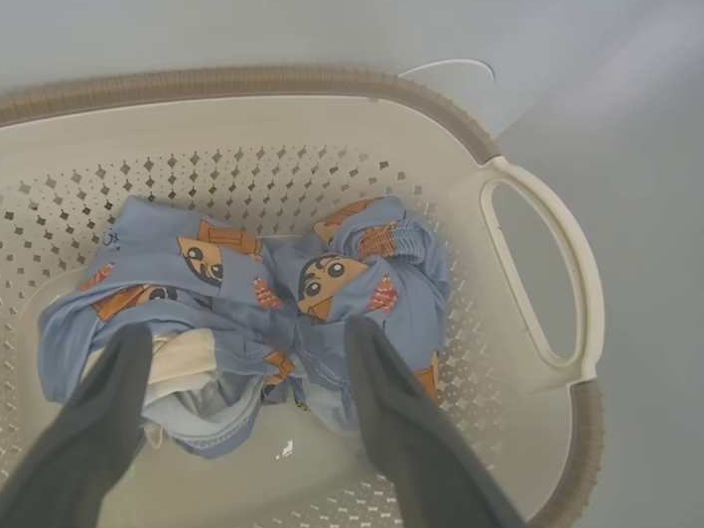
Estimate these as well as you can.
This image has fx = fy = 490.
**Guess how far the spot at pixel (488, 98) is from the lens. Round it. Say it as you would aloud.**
Fourteen inches

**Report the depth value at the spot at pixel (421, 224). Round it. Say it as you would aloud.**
Eleven inches

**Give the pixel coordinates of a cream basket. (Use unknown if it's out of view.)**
(183, 97)

